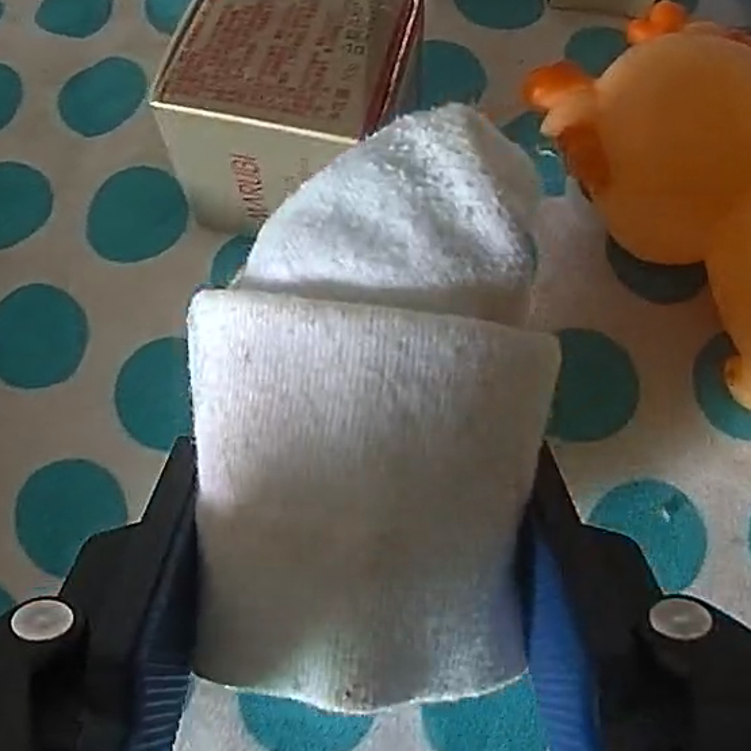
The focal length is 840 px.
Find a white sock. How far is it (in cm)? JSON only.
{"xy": [368, 372], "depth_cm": 9.3}
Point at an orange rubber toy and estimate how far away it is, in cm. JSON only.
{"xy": [692, 146], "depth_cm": 14.6}
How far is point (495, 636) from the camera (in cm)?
9.3
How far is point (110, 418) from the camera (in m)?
0.164
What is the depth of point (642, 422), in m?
0.160
